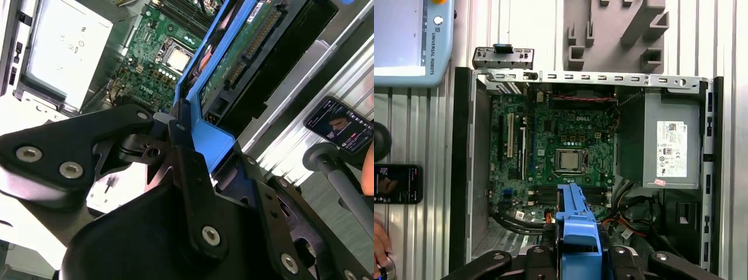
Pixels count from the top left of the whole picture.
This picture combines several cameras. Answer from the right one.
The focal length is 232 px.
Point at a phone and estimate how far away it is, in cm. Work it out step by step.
Location: (398, 184)
Edge pixels: (398, 164), (398, 203)
Size in the image = 203 − 164 = 39 px
Real size ≈ 8.0 cm
Depth = focal length × real size / size in the image = 232 × 8.0 / 39 = 47.6 cm
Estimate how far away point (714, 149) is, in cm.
30.9
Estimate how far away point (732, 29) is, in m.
0.484
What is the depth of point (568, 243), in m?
0.119
